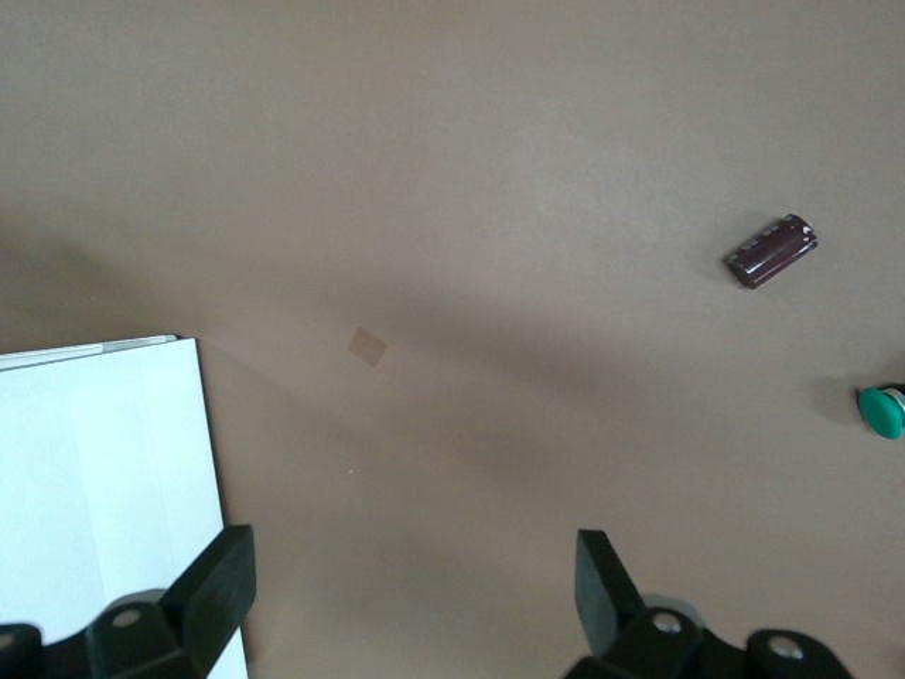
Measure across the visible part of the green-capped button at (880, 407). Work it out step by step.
Physical size ≈ 3.4 cm
Edges: (880, 388), (880, 434)
Size in pixels = 434 - 388 = 46 px
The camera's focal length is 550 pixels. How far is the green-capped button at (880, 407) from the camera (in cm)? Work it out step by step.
Depth = focal length × physical size / size in pixels = 550 × 3.4 / 46 = 40.7 cm
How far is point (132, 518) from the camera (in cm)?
39.8
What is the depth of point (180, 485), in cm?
45.8
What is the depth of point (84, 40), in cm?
47.7
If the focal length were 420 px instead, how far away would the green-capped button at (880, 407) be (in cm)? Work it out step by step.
Depth = focal length × physical size / size in pixels = 420 × 3.4 / 46 = 31.0 cm
